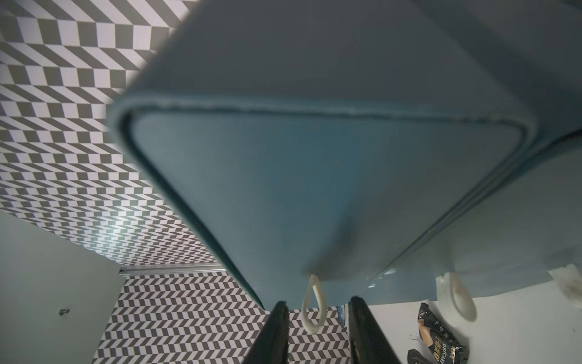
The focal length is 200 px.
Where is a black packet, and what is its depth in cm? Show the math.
Position in the image: (433, 330)
Edge pixels: (428, 347), (447, 329)
Span in the image = √((447 - 428)² + (347 - 329)²) = 26 px
Actual span ≈ 3.4 cm
Distance from the camera = focal length · actual span / span in the image = 200 · 3.4 / 26 = 26.2 cm
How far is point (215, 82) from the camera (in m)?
0.04
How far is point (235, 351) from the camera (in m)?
0.71
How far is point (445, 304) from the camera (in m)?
0.12
